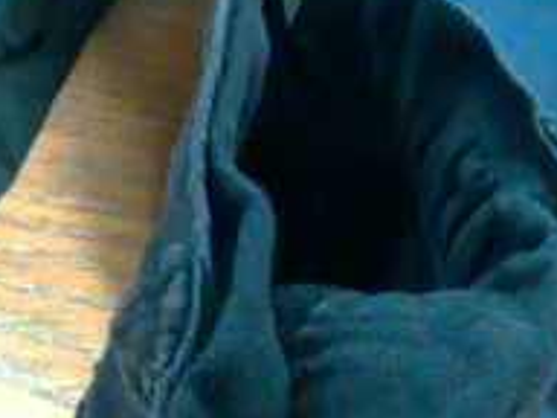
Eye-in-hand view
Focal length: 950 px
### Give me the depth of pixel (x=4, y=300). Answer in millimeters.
The depth is 299 mm.

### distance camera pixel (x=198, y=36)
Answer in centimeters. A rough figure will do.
Somewhere near 32 cm.

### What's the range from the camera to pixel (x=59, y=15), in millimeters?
Roughly 286 mm from the viewpoint.

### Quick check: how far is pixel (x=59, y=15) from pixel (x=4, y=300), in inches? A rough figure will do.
Approximately 4 in.

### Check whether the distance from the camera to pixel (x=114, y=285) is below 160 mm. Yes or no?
No

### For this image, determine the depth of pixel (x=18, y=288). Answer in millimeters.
Somewhere near 300 mm.

